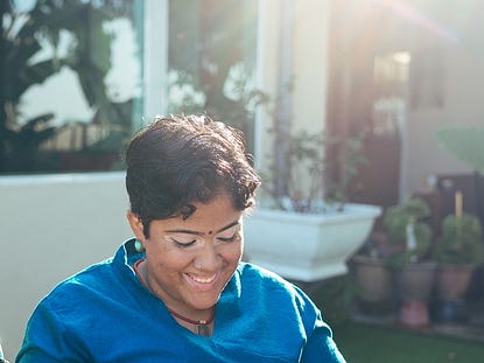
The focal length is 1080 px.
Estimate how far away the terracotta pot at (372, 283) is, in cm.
684.4
